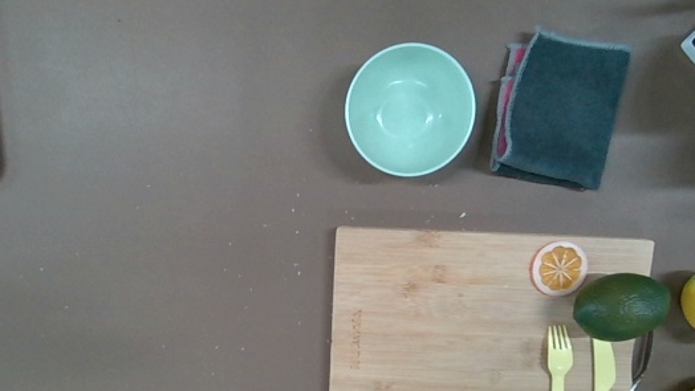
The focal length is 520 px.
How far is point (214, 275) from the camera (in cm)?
56.6
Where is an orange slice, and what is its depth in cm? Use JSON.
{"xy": [559, 264], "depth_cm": 52.7}
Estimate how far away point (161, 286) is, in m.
0.571
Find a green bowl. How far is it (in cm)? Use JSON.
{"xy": [411, 96], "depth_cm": 50.6}
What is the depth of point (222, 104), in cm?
53.3
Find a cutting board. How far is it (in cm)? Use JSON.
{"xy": [441, 314], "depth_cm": 54.6}
